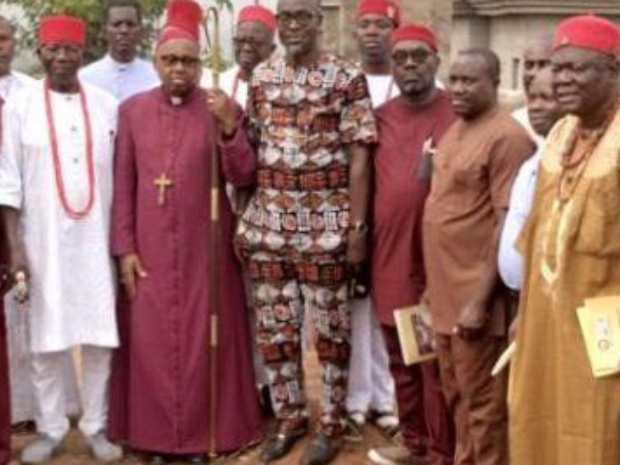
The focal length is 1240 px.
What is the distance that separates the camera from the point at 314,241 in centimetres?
569

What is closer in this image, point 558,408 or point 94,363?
point 558,408

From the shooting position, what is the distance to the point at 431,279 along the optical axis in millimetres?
5157

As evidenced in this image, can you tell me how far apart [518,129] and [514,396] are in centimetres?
117

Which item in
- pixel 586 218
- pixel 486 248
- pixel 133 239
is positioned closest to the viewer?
pixel 586 218

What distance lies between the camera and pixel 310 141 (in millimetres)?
5652

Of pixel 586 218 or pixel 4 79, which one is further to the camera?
pixel 4 79

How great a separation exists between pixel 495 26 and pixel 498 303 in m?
7.05

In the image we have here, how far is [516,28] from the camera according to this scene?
1134 centimetres

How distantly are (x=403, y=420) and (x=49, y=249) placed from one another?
1.85 metres

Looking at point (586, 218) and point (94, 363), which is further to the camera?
point (94, 363)

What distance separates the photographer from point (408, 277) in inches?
219

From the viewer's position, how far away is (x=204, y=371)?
5966 millimetres

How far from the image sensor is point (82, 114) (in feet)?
19.5

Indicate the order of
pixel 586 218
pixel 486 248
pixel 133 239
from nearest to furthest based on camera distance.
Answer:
pixel 586 218, pixel 486 248, pixel 133 239

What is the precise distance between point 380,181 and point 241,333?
3.55ft

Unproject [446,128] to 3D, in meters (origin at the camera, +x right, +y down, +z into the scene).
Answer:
(0.62, -0.47, 5.58)

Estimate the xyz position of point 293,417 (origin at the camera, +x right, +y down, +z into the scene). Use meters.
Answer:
(-0.08, 0.90, 6.05)

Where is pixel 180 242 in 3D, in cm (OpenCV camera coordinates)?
(-61, 5, 590)

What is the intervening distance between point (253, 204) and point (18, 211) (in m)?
1.10

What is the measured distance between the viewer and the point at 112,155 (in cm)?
603

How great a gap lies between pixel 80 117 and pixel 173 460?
1712mm

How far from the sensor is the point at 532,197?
4.55 metres
